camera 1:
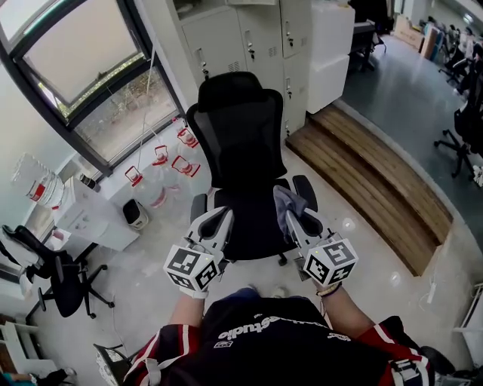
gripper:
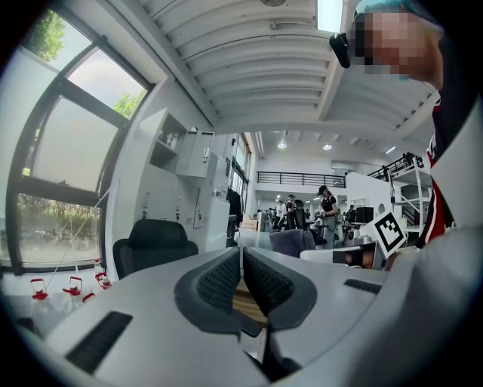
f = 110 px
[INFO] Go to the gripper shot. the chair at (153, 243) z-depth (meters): 0.6
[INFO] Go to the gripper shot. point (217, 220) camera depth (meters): 1.6
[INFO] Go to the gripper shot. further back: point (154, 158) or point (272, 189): point (272, 189)
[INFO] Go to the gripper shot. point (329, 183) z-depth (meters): 5.1
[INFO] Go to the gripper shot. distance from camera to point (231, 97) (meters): 1.6
